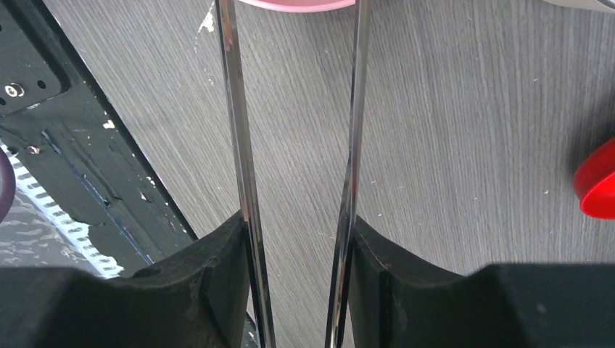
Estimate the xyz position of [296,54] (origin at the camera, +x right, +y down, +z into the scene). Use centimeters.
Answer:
(-0.5, -8.2, 20.8)

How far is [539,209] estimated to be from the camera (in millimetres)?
256

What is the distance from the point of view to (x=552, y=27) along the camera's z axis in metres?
0.188

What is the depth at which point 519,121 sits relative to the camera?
0.220 metres

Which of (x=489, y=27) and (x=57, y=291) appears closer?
(x=57, y=291)

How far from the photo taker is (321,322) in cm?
35.9

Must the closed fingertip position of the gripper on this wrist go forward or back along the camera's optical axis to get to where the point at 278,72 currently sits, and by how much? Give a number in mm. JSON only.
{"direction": "forward", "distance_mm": 67}

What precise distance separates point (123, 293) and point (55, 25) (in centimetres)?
25.1

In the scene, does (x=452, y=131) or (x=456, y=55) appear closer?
(x=456, y=55)

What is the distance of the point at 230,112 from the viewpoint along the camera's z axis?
0.238 m

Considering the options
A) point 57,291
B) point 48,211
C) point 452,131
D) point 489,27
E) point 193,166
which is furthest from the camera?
point 48,211

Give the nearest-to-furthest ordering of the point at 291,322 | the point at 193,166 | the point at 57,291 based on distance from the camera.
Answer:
the point at 57,291
the point at 193,166
the point at 291,322

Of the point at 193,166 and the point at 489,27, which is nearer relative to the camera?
the point at 489,27

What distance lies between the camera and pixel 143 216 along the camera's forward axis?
294 millimetres

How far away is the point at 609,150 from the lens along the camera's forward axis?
0.187 m

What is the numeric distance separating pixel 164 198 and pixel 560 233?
1.142ft

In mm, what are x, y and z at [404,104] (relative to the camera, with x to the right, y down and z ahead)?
(71, -51, 220)

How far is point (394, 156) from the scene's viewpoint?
24.2cm

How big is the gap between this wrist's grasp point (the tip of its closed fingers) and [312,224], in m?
0.137

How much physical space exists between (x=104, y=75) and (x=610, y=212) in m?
0.388

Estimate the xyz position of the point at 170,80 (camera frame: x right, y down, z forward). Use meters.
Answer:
(-0.096, -0.070, 0.225)

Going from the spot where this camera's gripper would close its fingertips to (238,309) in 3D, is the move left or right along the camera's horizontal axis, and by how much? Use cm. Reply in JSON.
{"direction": "left", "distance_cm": 1.9}

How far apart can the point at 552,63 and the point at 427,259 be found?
0.183 metres

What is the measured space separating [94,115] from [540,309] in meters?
0.289

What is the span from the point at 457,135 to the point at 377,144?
0.189 feet

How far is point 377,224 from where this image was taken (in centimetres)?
27.8

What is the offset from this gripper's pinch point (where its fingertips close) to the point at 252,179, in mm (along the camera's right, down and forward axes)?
(-38, -17, 101)
